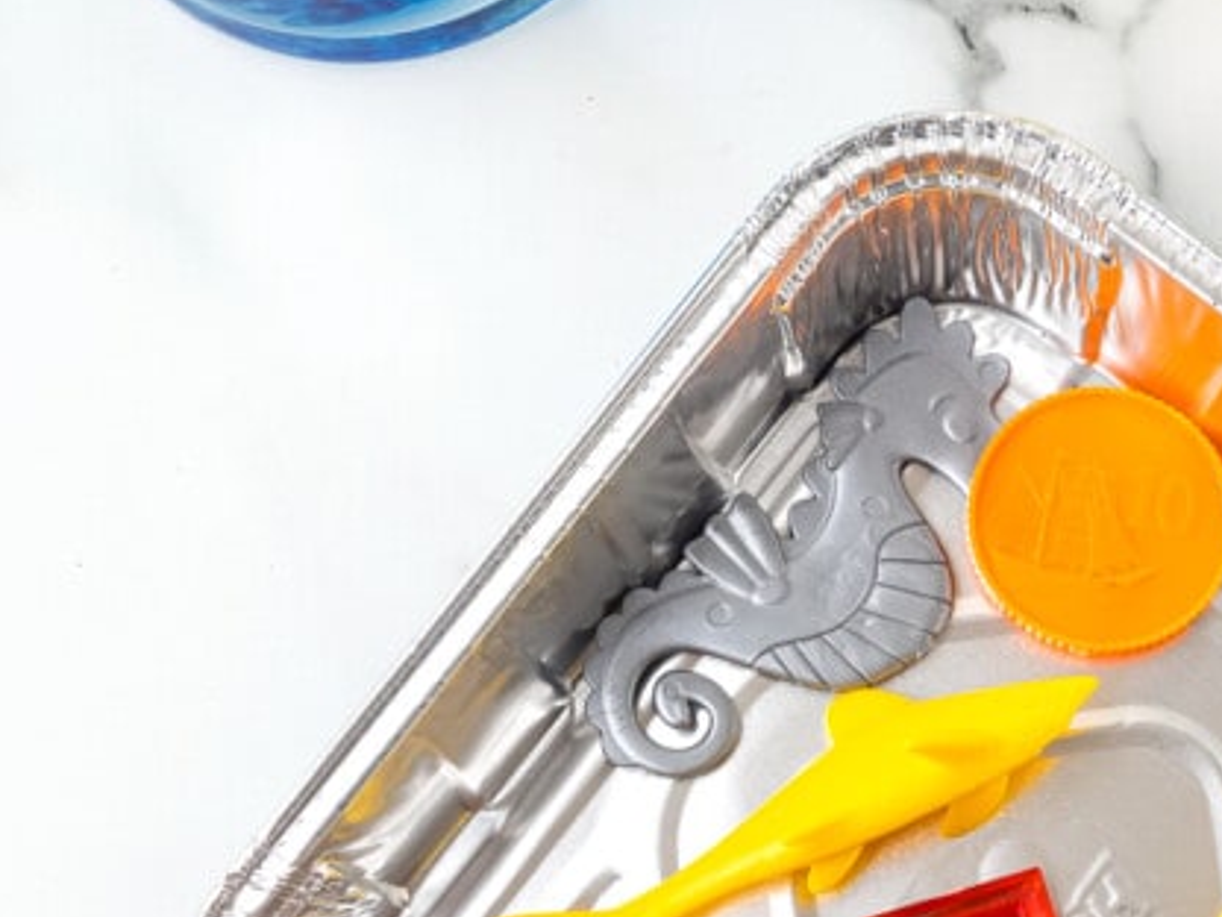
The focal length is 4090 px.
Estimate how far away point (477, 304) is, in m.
0.756
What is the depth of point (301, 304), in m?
0.756
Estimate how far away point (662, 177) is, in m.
0.759
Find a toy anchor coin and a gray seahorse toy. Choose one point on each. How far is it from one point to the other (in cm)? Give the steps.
Toy anchor coin: pixel (1103, 521), depth ≈ 74.9 cm
Gray seahorse toy: pixel (806, 559), depth ≈ 75.2 cm
Gap in the image plane ≈ 5.5 cm
Depth gap = 75.2 − 74.9 = 0.3 cm
Total distance = √(gap in the image plane² + depth gap²) = √(5.5² + 0.3²) = 5.5 cm
